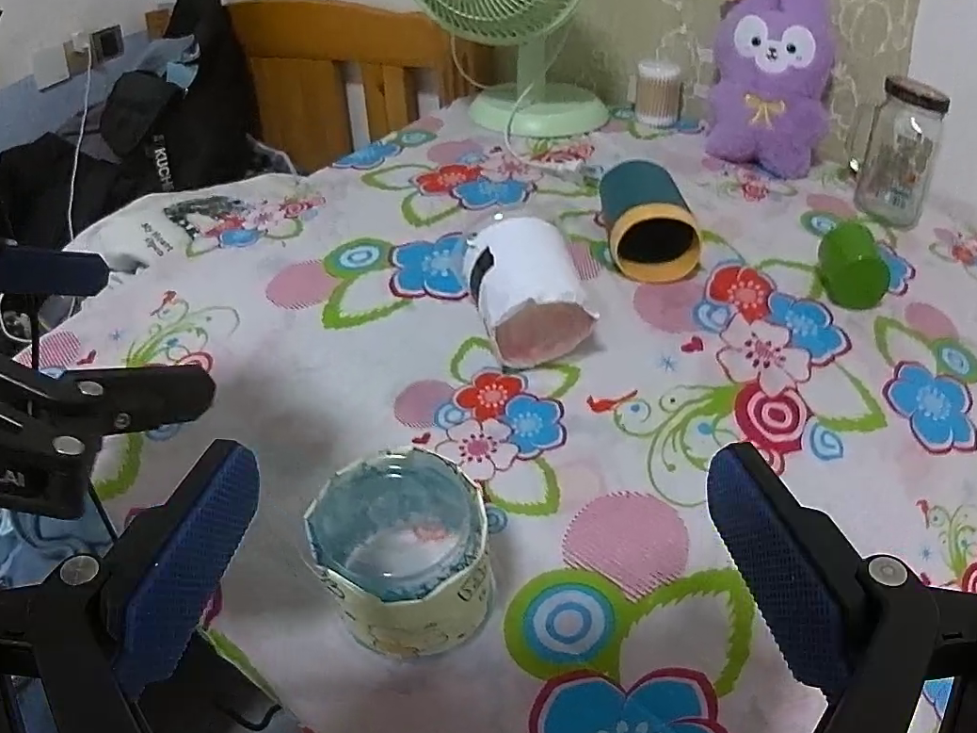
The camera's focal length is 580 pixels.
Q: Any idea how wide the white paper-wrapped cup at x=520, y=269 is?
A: 5.8 centimeters
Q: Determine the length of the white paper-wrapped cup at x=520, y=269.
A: 8.9 centimeters
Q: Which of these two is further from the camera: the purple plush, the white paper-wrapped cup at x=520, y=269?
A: The purple plush
